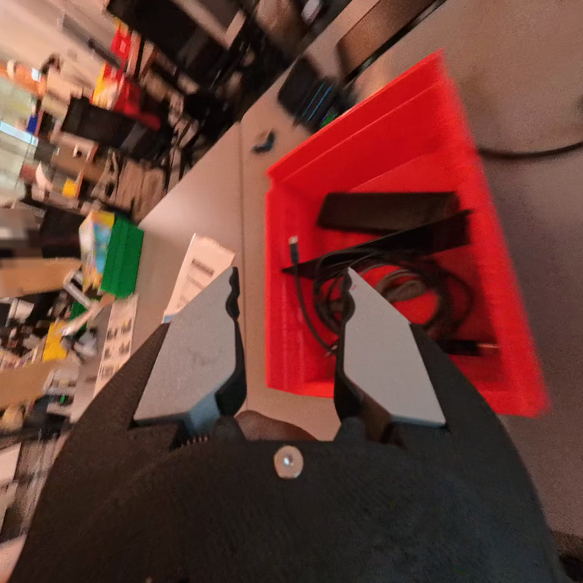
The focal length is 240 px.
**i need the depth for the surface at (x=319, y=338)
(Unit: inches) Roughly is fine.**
Its depth is about 12 in.

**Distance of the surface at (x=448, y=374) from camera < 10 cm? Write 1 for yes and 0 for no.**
1

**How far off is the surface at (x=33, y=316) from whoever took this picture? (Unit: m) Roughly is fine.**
I'd estimate 2.19 m.

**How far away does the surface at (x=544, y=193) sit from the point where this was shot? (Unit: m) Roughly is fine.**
The surface at (x=544, y=193) sits about 0.23 m away.

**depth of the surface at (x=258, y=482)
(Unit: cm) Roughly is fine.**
I'd estimate 5 cm.

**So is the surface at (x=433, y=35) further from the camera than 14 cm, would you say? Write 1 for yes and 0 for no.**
1

